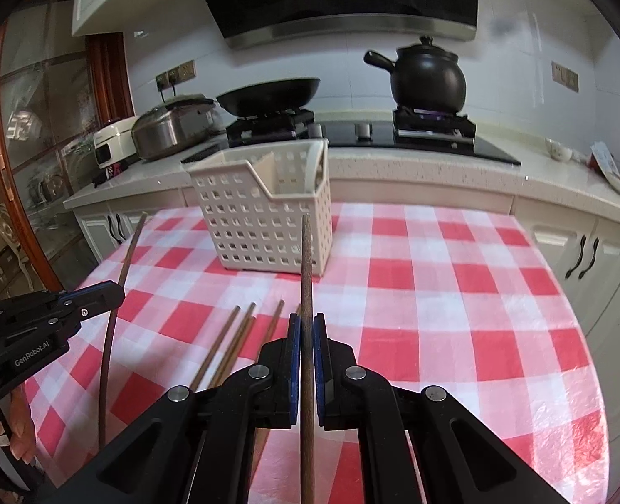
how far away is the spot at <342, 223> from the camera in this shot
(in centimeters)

about 41.6 cm

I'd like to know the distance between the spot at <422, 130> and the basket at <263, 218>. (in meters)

about 0.496 m

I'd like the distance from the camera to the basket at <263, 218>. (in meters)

about 0.280 m

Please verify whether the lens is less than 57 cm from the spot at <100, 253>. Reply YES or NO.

NO

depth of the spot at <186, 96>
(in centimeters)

about 77.6 cm

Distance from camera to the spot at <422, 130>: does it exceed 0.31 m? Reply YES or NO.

YES

